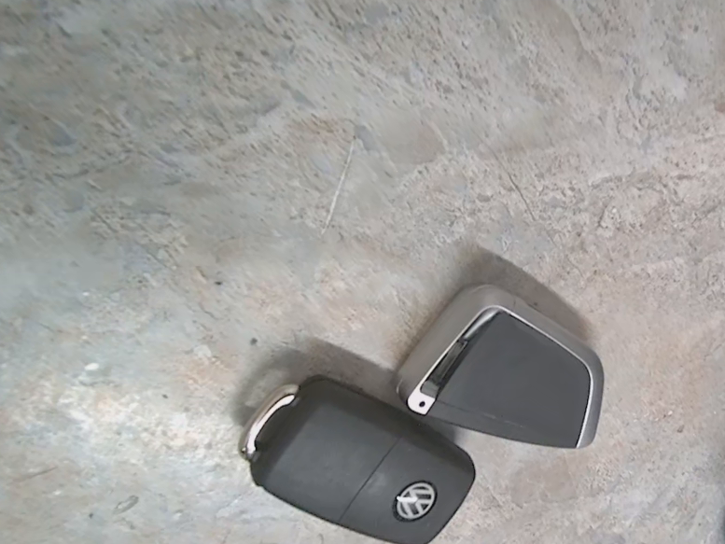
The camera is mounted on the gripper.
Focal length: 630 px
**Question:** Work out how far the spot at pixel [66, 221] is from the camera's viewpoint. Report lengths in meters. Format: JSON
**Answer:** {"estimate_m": 0.153}

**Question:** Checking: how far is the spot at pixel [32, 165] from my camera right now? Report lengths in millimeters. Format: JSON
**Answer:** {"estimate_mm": 148}

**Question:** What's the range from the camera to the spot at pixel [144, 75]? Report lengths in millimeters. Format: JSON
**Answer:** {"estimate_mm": 148}

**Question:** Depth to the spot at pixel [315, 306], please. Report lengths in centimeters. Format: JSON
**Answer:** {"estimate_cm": 17.3}

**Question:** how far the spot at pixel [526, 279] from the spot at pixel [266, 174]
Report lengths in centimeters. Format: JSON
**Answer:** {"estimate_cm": 8.0}

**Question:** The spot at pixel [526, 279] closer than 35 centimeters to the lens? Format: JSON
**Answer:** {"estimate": true}

